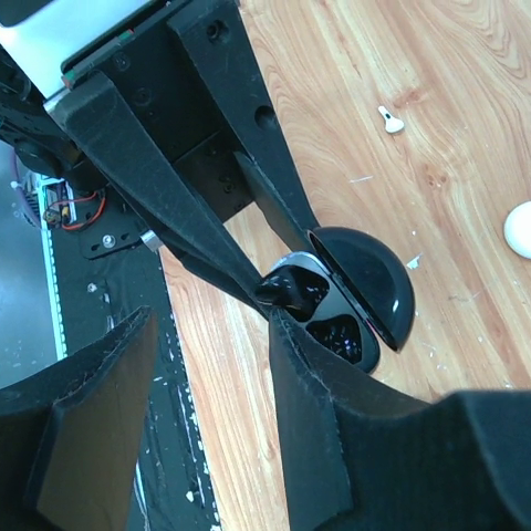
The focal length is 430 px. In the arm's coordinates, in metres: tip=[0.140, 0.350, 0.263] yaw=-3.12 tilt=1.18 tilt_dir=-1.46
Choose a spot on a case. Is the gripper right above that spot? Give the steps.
Case: at (350, 321)
Spot straight below the gripper: (285, 367)
Error right in the image ~ 0.046 m
Error up in the image ~ -0.003 m
Image right, in the arm's axes = (cos(yaw), sin(yaw)) = (cos(-3.12), sin(-3.12)) = (-1.000, -0.022)
Image up, in the arm's axes = (-sin(yaw), cos(yaw)) = (0.022, -1.000)
Move = error right * image right + error up * image up = 0.046 * (-1.000, -0.022) + (-0.003) * (0.022, -1.000) = (-0.046, 0.002) m
Goal = tip + move = (0.140, 0.350) + (-0.046, 0.002) = (0.094, 0.352) m
Distance to move = sqrt((-0.046)**2 + 0.002**2) = 0.046 m
Lined up (within 0.02 m)? 0.046 >= 0.02, so no
